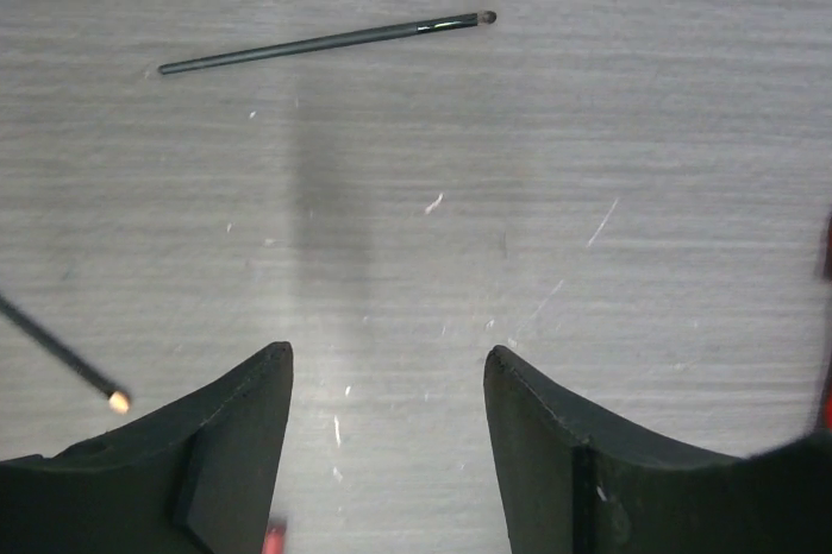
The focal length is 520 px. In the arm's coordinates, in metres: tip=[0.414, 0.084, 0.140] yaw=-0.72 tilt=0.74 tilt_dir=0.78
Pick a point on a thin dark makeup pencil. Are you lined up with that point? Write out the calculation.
Thin dark makeup pencil: at (417, 30)
Spot straight below the gripper: (372, 293)
Gap right in the picture ≈ 0.023 m
Gap up in the picture ≈ 0.132 m
Picture right, in the arm's axes = (cos(yaw), sin(yaw)) = (cos(-0.72), sin(-0.72)) = (0.752, -0.659)
Picture up, in the arm's axes = (-sin(yaw), cos(yaw)) = (0.659, 0.752)
Move = gap right × picture right + gap up × picture up = 0.023 × (0.752, -0.659) + 0.132 × (0.659, 0.752) = (0.104, 0.084) m
Goal = tip + move = (0.414, 0.084) + (0.104, 0.084) = (0.518, 0.168) m
Length of the move = √(0.104² + 0.084²) = 0.134 m
Lined up (within 0.02 m)? 0.134 ≥ 0.02, so no
